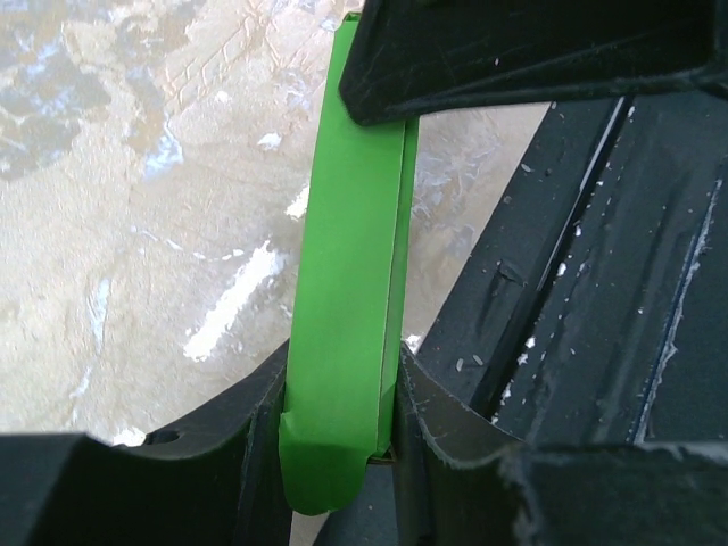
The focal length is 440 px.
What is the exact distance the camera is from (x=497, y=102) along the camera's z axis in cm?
9.2

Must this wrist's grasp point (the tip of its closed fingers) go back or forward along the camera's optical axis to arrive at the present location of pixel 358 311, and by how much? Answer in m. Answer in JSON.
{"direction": "back", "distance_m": 0.041}

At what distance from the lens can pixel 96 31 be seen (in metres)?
0.202

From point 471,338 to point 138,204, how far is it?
158 mm

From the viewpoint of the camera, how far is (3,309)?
16.4 cm

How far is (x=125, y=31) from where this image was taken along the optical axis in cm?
20.5

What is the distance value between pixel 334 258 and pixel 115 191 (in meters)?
0.126

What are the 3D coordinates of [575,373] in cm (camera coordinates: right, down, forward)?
(9.2, 4.4, 19.9)

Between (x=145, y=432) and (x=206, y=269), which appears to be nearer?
(x=145, y=432)

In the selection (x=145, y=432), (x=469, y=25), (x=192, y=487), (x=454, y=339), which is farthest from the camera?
(x=454, y=339)

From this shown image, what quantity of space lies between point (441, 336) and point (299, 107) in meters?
0.128

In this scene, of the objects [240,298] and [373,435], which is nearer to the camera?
[373,435]

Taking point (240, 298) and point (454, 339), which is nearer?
point (240, 298)

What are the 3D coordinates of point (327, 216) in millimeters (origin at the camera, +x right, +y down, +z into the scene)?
(-11, -15, 114)

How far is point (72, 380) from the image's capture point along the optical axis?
0.533ft

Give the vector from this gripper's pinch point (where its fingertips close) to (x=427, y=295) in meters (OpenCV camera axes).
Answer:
(0.033, -0.016, 0.051)

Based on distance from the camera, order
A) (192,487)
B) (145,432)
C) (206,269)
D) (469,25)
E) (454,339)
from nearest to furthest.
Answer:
1. (192,487)
2. (469,25)
3. (145,432)
4. (206,269)
5. (454,339)

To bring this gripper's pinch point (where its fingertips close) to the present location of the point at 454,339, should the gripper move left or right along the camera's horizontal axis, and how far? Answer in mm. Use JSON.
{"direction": "right", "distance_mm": 47}

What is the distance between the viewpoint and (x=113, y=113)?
19.3cm

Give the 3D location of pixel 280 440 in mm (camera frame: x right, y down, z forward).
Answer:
(-19, 35, 93)

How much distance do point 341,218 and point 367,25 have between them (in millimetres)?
44

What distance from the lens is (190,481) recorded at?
0.148ft

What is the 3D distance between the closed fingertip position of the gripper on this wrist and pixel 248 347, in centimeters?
5.1

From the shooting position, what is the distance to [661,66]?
7.0 centimetres

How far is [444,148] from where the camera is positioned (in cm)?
22.3

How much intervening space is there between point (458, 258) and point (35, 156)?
0.612ft

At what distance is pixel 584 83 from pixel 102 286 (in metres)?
0.177
